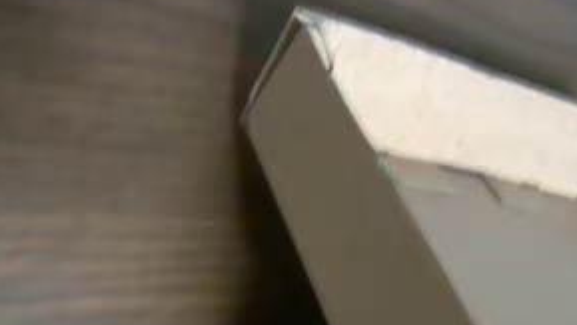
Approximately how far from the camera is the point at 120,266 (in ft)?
0.617

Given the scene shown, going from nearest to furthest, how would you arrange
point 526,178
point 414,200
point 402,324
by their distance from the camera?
point 402,324 < point 414,200 < point 526,178

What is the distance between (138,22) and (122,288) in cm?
8.0

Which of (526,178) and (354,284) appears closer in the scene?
(354,284)

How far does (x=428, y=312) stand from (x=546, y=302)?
10.7cm

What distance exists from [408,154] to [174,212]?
0.093m

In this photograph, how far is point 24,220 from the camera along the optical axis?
172mm

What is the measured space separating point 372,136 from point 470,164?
5.3 cm

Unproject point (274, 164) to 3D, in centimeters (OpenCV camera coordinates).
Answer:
(-0.4, 0.1, 19.0)

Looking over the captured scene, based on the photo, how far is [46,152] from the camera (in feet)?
0.582

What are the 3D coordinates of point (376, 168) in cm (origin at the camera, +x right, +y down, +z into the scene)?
(2.0, 0.2, 15.5)

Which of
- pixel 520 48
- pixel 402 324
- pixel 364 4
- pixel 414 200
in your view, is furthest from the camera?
pixel 520 48

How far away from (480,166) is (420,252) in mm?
134

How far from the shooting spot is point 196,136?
207 millimetres

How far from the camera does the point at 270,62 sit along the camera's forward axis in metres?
0.193

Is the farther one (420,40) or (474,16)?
(474,16)

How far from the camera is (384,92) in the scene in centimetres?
22.0

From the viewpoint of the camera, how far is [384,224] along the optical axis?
150 mm

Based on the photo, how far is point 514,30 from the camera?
31.1 cm

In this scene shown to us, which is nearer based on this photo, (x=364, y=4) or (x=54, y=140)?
(x=54, y=140)

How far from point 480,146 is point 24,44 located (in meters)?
0.169

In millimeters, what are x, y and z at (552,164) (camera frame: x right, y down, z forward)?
(111, 1, 281)

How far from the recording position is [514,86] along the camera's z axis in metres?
0.242
